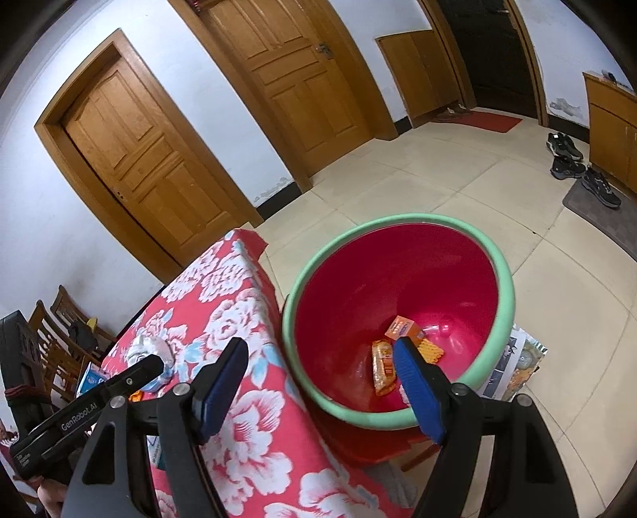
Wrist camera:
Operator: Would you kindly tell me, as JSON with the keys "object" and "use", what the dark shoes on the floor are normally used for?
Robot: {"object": "shoes", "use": "worn on the feet to protect them while walking"}
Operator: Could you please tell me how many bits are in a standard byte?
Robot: Eight bits
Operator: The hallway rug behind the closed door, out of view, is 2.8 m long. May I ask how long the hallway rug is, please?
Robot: 2.8 m
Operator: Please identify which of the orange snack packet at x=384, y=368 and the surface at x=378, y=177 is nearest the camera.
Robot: The orange snack packet at x=384, y=368
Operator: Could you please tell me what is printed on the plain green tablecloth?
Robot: The tablecloth isn't plain green; it is red or pink with large white flowers.
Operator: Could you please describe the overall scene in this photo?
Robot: The photo shows a room in a home with pale floor tiles, white walls and several brown wooden doors. A table with a floral cloth stands beside a large round tub holding a few small packages, and black gripper parts with blue tips reach in from the lower edge. Some shoes and mats lie on the floor in the background.
